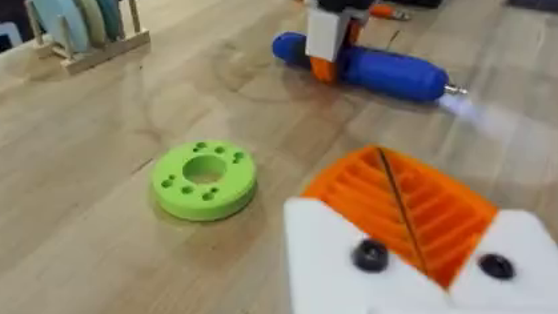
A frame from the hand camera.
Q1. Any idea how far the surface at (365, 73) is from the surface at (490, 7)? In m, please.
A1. 0.366

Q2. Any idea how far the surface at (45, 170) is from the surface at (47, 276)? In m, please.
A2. 0.124

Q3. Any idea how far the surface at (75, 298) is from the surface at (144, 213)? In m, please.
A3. 0.087

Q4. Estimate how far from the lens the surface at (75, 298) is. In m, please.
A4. 0.336

